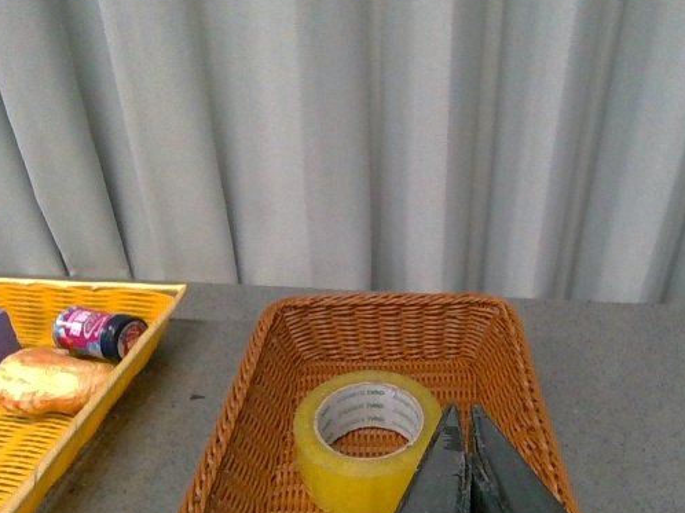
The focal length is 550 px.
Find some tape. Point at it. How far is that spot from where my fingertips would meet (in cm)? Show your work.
Where the fingertips would meet: at (446, 417), depth: about 10.0 cm
Tape: at (362, 490), depth: about 36.6 cm
Ahead = object depth - fingertip depth = 36.6 - 10.0 = 26.6 cm
Right of the fingertips: about -3.6 cm
Down from the fingertips: about 10.9 cm
Total distance = sqrt(ahead^2 + right^2 + down^2) = sqrt(26.6^2 + (-3.6)^2 + 10.9^2) = 29.0 cm
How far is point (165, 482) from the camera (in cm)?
43.2
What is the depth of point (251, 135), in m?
0.610
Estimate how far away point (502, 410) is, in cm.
45.2
